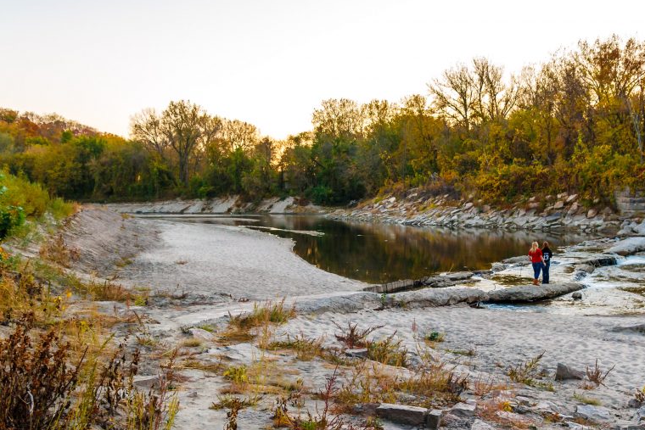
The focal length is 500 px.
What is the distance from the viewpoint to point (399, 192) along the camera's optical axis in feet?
228

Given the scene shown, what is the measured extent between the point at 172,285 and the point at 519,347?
11.2m

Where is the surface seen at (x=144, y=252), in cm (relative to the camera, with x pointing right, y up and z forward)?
(-949, -202, 2682)

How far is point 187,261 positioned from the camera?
22.9 meters

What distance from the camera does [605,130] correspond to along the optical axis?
4405cm

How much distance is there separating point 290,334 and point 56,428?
600cm

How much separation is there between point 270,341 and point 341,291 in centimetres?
870

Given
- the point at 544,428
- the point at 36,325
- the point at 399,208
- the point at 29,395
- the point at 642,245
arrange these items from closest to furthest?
the point at 29,395, the point at 544,428, the point at 36,325, the point at 642,245, the point at 399,208

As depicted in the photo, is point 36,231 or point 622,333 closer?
point 622,333

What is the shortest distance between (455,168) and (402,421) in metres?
59.4

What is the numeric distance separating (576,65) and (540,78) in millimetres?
13826

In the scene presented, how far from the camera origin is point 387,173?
76336 millimetres

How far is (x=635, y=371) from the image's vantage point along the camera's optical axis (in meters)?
8.09

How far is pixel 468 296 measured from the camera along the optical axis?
51.5 feet

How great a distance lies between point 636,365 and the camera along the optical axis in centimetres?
843

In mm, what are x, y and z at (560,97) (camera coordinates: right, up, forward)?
(23189, 11453, 47943)

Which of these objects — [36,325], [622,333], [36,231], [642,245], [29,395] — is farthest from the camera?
[642,245]

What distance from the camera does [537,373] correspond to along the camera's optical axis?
8.07 m

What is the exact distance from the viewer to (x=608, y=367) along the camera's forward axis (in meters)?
8.35

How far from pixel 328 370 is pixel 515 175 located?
4690cm

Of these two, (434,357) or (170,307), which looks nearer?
(434,357)

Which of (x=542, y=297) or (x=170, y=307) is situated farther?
(x=542, y=297)

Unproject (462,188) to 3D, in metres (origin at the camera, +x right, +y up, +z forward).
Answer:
(16.19, 3.02, 57.06)
